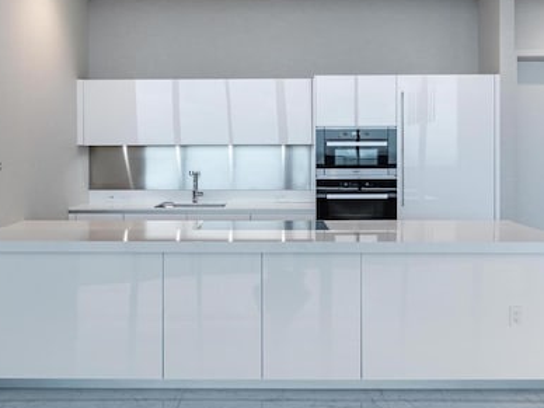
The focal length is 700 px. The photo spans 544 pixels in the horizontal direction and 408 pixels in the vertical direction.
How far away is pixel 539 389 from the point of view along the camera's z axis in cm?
372

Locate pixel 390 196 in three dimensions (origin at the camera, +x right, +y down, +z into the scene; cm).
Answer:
(96, -6, 569)

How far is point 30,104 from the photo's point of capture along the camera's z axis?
4783 mm

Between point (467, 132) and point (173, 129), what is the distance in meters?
2.45

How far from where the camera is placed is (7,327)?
3676 mm

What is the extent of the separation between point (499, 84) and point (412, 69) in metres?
0.90

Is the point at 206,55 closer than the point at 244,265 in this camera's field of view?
No

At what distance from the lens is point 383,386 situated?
146 inches

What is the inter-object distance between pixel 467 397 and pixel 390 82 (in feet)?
9.21

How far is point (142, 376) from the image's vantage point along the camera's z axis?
3661mm

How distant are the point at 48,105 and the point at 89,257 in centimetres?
198

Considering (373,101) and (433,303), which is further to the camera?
(373,101)

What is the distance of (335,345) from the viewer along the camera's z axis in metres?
3.62

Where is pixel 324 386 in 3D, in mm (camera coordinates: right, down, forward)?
(277, 958, 3731)

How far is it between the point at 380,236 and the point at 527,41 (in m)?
3.47

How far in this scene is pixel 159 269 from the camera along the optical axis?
3.62m

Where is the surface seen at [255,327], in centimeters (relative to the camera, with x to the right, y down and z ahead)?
(-8, 63, 362)

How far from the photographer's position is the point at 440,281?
358 cm

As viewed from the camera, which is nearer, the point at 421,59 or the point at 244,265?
the point at 244,265

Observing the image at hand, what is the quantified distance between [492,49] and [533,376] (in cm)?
310

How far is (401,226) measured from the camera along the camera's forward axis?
414 cm
